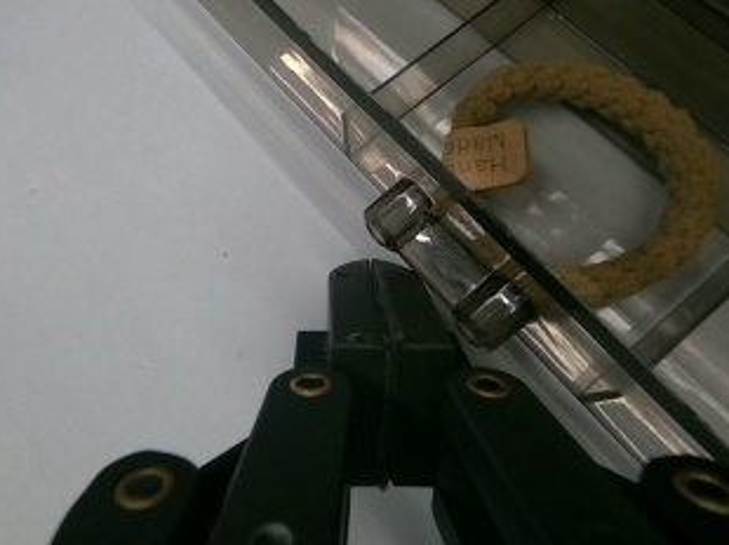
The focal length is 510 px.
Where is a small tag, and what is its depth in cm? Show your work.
Position in the image: (485, 149)
Edge pixels: (448, 163), (525, 150)
Size in pixels = sqrt((525 - 448)^2 + (163 - 150)^2) = 78 px
Actual size: about 1.4 cm
Distance from the camera = focal length * actual size / size in pixels = 510 * 1.4 / 78 = 9.2 cm
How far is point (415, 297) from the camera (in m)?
0.079
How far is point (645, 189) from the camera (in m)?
0.114
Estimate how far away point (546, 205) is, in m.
0.115
